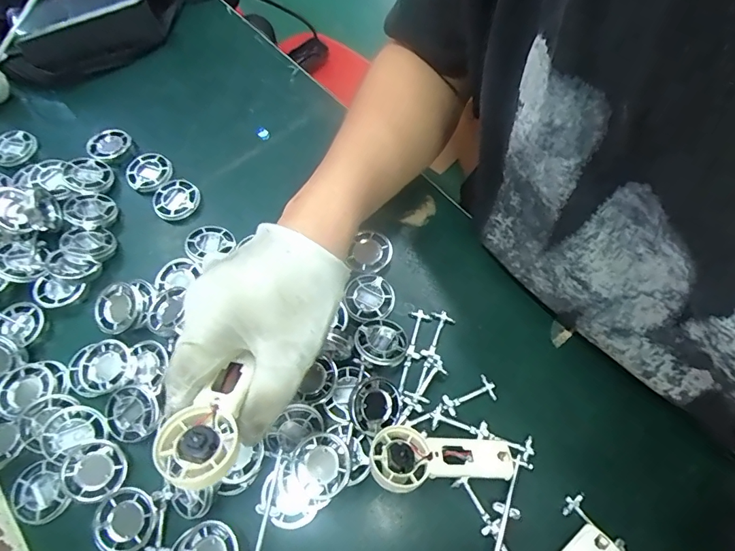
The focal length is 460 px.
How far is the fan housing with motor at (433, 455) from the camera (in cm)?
29.7
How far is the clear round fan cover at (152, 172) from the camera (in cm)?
41.6
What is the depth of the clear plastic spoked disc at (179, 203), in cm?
40.3
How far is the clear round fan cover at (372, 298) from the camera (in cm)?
35.2
